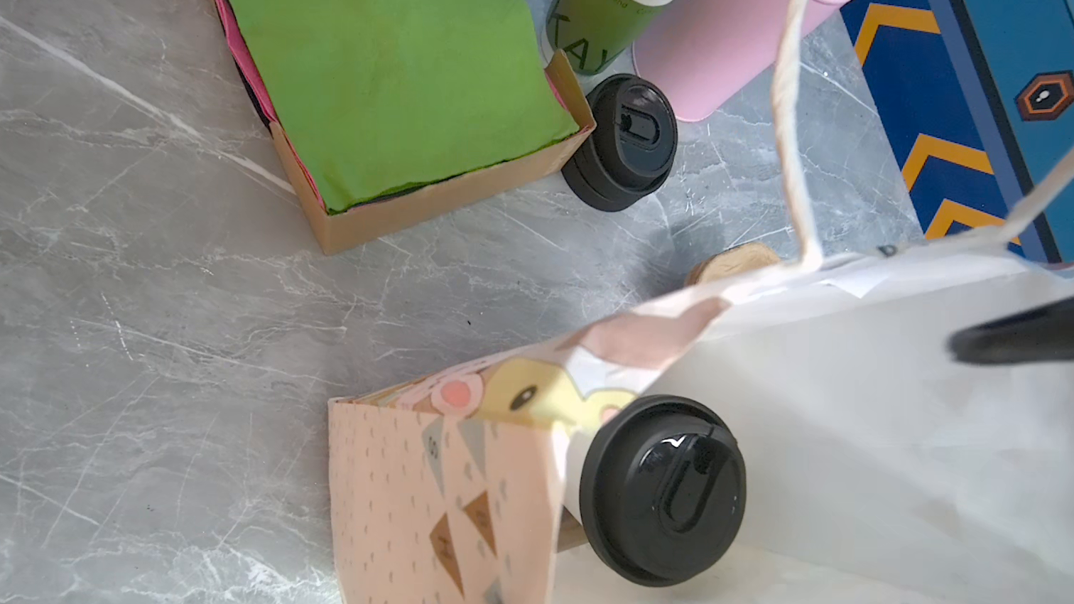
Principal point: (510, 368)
[request] Relative to the camera, where is the black lid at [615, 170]? Axes are x right, y down, z forward; units are cm.
[reply] 9.1, -14.2, 37.1
